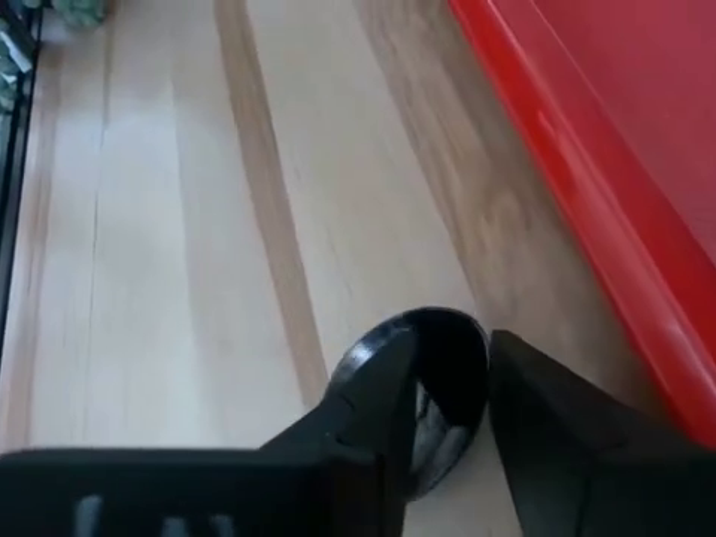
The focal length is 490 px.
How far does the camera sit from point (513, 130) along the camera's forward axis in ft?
0.360

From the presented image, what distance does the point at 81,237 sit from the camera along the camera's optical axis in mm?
192

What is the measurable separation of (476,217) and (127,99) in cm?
16.5

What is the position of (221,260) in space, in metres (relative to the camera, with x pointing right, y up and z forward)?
(-0.040, 0.002, 0.148)

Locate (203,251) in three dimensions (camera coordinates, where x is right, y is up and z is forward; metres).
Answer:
(-0.046, 0.005, 0.153)

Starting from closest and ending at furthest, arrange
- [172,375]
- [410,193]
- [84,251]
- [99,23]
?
[410,193]
[172,375]
[84,251]
[99,23]

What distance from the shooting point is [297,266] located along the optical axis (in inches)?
5.19

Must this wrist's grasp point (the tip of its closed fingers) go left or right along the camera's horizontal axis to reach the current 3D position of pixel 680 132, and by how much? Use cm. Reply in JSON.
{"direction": "right", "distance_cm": 4.2}

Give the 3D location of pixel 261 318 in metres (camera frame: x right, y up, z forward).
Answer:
(-0.025, -0.013, 0.133)

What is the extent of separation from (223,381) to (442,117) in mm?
90

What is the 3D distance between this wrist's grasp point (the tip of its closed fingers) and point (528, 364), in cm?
2.5

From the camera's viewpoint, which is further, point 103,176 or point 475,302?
point 103,176

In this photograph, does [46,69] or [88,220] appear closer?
[88,220]

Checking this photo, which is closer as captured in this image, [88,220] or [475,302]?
[475,302]

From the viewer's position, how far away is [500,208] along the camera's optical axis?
10.6 centimetres

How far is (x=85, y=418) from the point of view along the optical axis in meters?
0.158

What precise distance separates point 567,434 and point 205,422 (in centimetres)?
9.9

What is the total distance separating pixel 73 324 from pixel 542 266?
6.23 inches

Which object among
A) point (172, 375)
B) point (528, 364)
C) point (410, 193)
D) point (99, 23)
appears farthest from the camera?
point (99, 23)

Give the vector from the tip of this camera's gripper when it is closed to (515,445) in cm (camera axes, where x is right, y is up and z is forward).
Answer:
(0.7, -1.3, -2.1)

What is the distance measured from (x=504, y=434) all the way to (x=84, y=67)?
0.244 metres

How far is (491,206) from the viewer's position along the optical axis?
0.107 m

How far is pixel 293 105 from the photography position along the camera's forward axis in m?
0.153

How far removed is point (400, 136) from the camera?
5.00 inches

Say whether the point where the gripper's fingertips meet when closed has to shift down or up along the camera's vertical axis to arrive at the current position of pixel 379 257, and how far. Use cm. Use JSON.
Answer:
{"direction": "up", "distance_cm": 2.2}

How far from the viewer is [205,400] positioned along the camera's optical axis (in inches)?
5.29

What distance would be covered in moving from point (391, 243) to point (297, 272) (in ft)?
0.092
